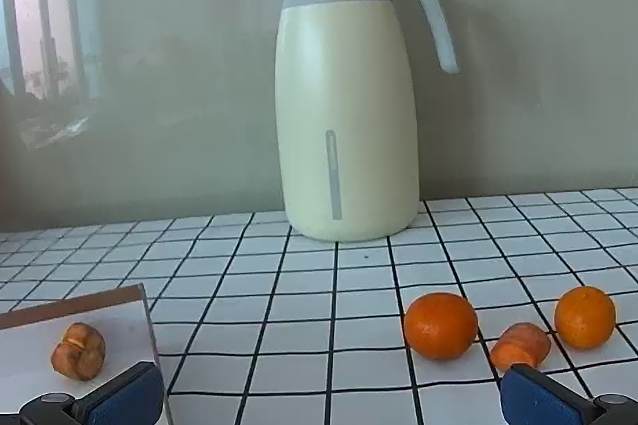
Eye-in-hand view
Does the oval orange fruit at (439, 322) measure wider than 0.08 metres across? (yes/no)
no
I'm trying to figure out if the tall cream thermos jug at (347, 132) or the oval orange fruit at (439, 322) is closer to the camera. Which?
the oval orange fruit
In three-dimensional space, how far apart are the tall cream thermos jug at (347, 132) and the oval orange fruit at (439, 322) in m?
0.209 metres
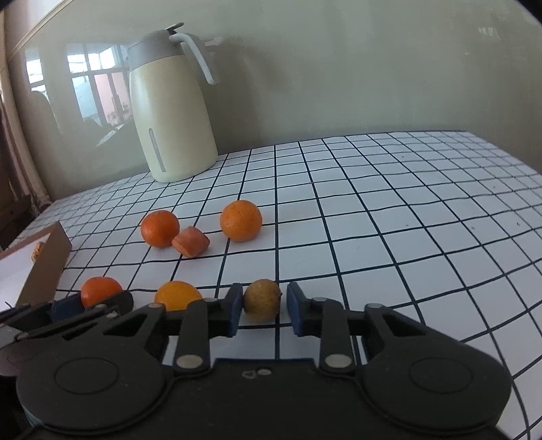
Does the carrot stub at (190, 242) measure wider than 0.01 metres across? (yes/no)
yes
I'm trying to figure out if the round orange at (241, 216) or the small brownish-yellow fruit at (262, 295) is closer to the camera. Which?
the small brownish-yellow fruit
In three-dimensional space, how far apart are the small brownish-yellow fruit at (262, 295) and the round orange at (241, 216) in m?
0.103 metres
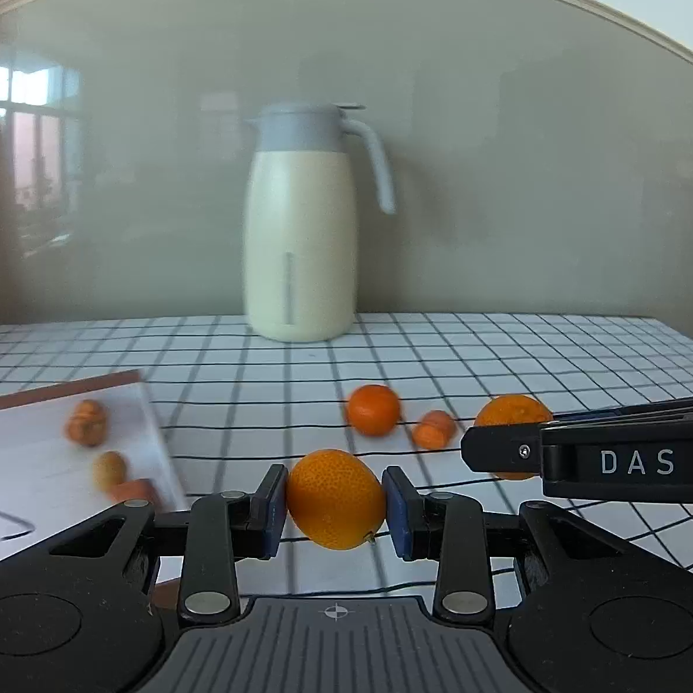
Does the orange fruit at (335, 499) measure wider than 0.075 metres across? (yes/no)
no
I'm trying to figure out if the tall cream thermos jug at (299, 273) or the orange fruit at (335, 499) is closer to the camera. Which?
the orange fruit
In three-dimensional space, how far apart are the tall cream thermos jug at (299, 273) and the orange fruit at (335, 499) in m?
0.361 metres
